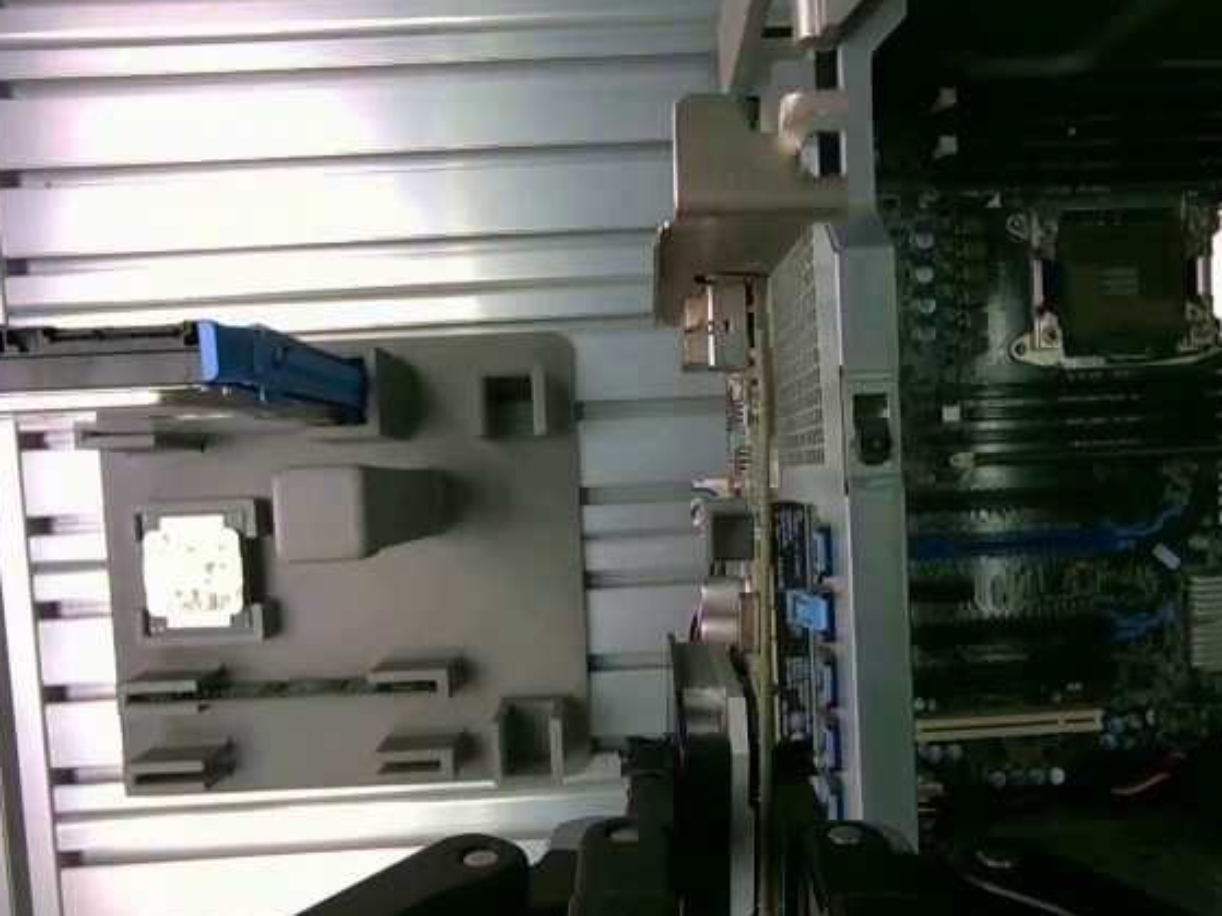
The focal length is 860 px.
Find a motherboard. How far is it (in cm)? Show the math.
Pixel: (1137, 252)
Edges: (1124, 77), (1124, 753)
Apparent size = 753 - 77 = 676 px
Actual size: about 30.7 cm
Depth = focal length * actual size / apparent size = 860 * 30.7 / 676 = 39.1 cm
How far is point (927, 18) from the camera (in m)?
0.33
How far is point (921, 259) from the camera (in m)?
0.39
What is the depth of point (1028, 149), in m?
0.38
